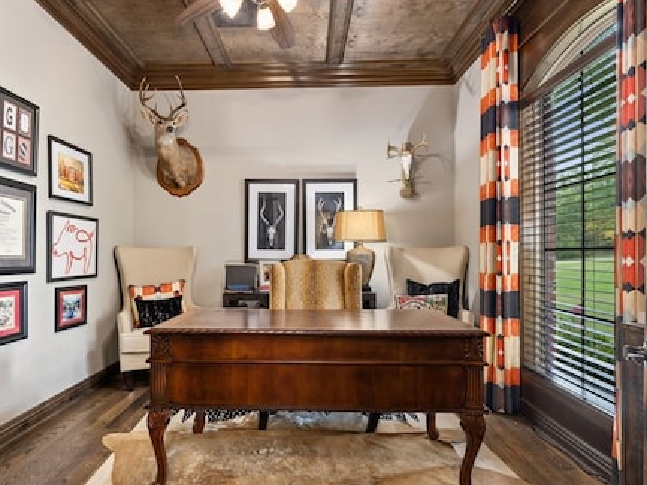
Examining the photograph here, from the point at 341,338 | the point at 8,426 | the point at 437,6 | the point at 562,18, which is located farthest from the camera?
the point at 437,6

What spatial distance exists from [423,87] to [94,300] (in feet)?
12.2

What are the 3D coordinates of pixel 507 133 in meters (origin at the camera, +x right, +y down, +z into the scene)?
(1.27, -0.75, 3.12)

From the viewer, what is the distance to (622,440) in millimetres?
1714

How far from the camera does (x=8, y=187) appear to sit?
2446mm

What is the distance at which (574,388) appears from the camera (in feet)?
8.24

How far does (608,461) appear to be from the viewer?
7.05ft

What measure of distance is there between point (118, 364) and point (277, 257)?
6.00 ft

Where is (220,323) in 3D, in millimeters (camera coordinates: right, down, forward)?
(-488, 382, 1939)

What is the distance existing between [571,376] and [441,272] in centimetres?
145

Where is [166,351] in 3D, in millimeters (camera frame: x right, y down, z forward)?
(-691, 481, 1787)

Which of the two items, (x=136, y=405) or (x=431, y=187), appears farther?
(x=431, y=187)

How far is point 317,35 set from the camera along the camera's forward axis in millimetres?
3729

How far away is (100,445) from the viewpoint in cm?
231

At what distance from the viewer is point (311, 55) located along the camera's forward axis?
4.11m

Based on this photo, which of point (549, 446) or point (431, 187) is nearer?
point (549, 446)

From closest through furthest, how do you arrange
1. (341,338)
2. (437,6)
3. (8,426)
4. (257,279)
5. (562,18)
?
(341,338) → (8,426) → (562,18) → (437,6) → (257,279)

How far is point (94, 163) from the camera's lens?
138 inches

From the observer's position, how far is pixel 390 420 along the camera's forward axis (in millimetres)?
2817

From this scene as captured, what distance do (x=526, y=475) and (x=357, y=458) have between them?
0.84 meters

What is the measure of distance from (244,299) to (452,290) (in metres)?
1.86

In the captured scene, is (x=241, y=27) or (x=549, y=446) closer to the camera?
(x=549, y=446)

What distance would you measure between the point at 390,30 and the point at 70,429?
386 centimetres
